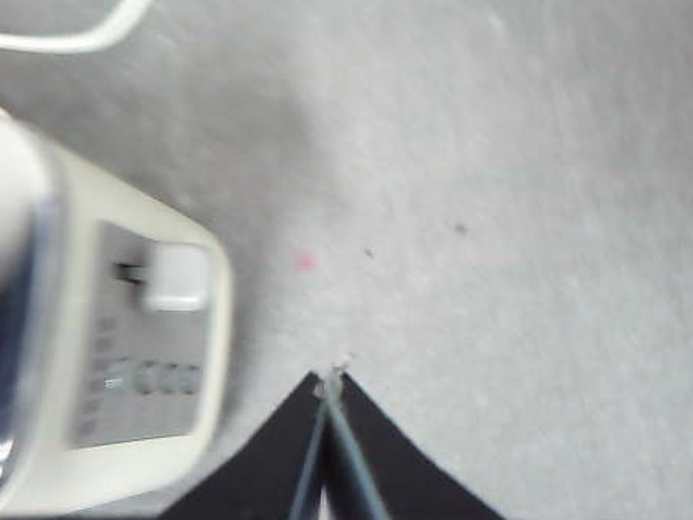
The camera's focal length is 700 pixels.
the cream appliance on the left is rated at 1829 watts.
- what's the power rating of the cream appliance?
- it's rated at 1829 watts.
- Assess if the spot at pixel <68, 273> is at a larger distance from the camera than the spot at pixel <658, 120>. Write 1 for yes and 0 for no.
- 0
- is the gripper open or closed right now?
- closed
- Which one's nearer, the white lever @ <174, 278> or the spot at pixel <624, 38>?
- The white lever @ <174, 278> is nearer the lens.
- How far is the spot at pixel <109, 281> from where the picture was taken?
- I'd estimate 26.1 centimeters.
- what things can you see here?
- cream appliance, white cord, gripper fingers, grey surface with specks
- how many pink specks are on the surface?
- just one
